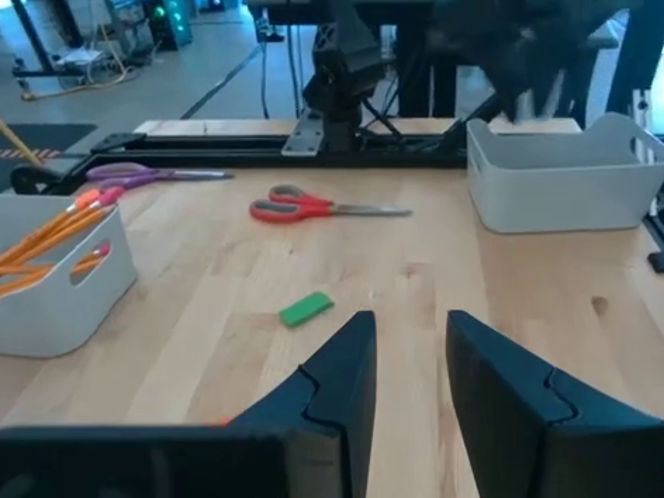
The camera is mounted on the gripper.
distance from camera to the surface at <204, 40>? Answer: The surface at <204, 40> sits about 5.125 m away.
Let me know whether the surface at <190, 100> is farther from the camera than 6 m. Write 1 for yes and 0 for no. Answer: 0
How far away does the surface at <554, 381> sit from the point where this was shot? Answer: I'd say 0.067 m.
